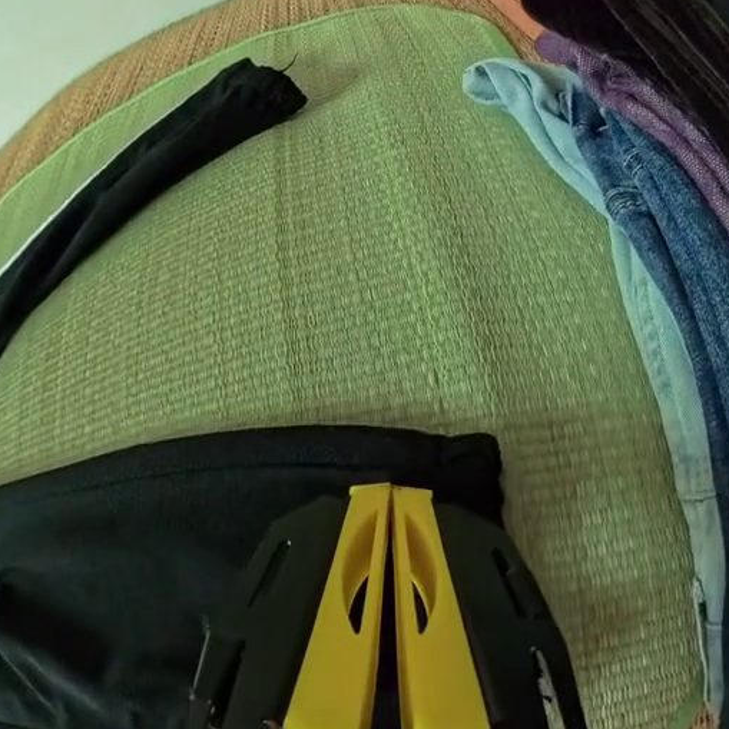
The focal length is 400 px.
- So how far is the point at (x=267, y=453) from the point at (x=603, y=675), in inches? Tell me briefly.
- roughly 8.1 inches
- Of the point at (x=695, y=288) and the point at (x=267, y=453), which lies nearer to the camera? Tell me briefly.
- The point at (x=695, y=288).
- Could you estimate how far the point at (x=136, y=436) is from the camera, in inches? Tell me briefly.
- About 9.5 inches.
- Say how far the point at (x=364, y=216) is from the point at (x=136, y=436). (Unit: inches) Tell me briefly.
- roughly 7.9 inches
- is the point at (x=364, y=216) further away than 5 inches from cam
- Yep
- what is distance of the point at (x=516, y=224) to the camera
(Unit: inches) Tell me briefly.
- 9.3 inches from the camera.
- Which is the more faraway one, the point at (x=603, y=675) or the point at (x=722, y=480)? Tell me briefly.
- The point at (x=603, y=675) is more distant.
